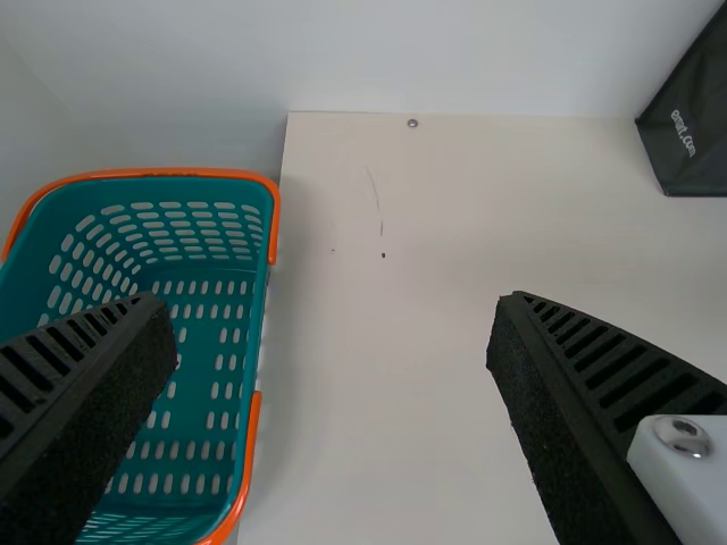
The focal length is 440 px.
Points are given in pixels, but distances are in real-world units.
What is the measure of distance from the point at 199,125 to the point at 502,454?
0.57 metres

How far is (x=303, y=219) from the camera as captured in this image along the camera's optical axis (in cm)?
52.6

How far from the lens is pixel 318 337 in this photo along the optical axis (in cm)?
45.9

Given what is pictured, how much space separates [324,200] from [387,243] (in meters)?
0.10

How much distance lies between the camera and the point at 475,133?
23.33 inches

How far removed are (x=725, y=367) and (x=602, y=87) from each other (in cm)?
36.0

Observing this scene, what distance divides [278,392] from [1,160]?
441mm

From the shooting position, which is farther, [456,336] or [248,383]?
[456,336]

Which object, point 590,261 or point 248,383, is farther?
point 590,261

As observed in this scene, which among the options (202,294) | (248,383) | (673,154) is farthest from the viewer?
(202,294)

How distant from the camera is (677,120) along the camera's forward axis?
0.53 meters

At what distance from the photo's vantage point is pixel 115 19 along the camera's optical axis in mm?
494

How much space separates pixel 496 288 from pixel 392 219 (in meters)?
0.14

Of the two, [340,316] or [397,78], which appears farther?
[397,78]

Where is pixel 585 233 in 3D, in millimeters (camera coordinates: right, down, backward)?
(263, -38, -522)

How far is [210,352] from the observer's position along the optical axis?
600mm

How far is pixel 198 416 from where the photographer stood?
545 millimetres

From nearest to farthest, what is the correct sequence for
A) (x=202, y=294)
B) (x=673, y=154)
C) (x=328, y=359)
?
(x=328, y=359) < (x=673, y=154) < (x=202, y=294)

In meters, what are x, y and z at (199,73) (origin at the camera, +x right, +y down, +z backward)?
(-0.207, -0.243, -0.555)

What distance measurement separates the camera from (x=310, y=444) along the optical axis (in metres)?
0.41

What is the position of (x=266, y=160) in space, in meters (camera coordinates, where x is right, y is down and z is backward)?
(-0.152, -0.164, -0.693)

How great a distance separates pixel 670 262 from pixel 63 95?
78.9 centimetres

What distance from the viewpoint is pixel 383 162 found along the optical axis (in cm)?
56.7
